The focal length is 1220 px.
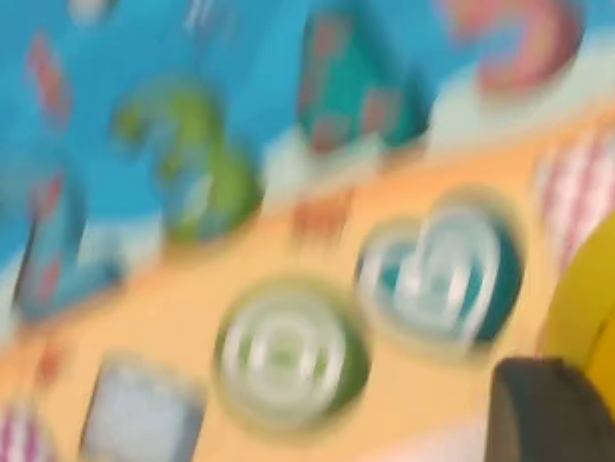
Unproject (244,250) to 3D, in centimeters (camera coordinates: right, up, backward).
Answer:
(-1.5, -0.4, -28.5)

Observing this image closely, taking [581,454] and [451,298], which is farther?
[451,298]

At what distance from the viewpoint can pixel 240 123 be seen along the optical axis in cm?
28.4

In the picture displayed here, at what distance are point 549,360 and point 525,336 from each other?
0.166 m

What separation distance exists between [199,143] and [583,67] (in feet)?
0.295

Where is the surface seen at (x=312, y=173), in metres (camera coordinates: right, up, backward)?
(0.001, 0.013, -0.284)

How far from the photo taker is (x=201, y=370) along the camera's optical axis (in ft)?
0.939

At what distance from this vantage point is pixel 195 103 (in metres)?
0.285

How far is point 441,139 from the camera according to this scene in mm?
282

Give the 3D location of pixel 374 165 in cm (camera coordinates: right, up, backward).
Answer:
(1.6, 1.5, -28.3)

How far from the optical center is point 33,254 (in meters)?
0.287

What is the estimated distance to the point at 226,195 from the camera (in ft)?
0.935

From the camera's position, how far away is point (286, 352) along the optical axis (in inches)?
11.24

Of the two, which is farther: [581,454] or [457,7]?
[457,7]

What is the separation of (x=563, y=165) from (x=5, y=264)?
0.132 metres

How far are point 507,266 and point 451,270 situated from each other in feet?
0.042

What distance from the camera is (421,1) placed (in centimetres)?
28.1

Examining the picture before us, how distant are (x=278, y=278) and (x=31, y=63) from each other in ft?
0.254

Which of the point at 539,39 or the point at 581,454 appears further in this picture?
the point at 539,39

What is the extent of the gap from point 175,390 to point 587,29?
0.126 meters

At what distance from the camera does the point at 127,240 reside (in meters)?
0.286
